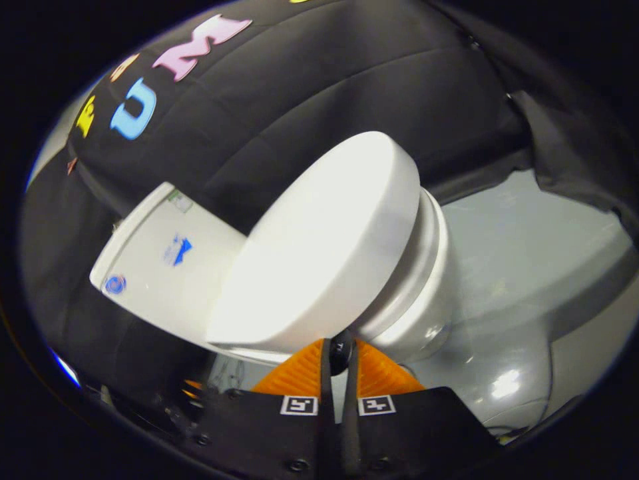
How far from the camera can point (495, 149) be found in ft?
1.547

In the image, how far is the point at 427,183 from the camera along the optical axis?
638 millimetres

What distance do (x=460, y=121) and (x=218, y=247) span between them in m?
0.778

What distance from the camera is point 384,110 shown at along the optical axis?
483 mm

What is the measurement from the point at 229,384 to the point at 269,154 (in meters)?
1.170

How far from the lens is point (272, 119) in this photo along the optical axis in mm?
547

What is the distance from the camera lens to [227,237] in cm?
53.2

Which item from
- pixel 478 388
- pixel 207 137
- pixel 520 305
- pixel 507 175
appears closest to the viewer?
pixel 478 388

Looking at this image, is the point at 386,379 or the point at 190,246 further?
the point at 190,246

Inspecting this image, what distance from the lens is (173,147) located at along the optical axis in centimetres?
63.5

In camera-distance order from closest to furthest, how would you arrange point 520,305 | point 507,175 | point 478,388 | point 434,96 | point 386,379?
1. point 386,379
2. point 478,388
3. point 520,305
4. point 434,96
5. point 507,175

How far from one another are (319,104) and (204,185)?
55.6 centimetres

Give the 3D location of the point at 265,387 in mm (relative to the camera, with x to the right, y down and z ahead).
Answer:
(-27, 76, 76)

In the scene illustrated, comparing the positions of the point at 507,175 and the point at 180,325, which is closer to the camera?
the point at 180,325

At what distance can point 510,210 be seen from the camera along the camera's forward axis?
0.432 m

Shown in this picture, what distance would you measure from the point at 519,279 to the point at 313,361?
0.508 m

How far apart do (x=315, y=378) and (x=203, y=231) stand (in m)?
0.514

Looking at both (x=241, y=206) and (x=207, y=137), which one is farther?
(x=241, y=206)

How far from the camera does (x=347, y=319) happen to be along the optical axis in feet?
0.413

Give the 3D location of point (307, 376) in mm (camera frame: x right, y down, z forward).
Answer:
(-8, 76, 88)

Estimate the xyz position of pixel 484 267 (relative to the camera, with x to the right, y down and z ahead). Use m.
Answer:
(0.398, 0.072, 0.417)

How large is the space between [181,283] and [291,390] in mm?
431

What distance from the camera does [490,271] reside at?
1.306ft
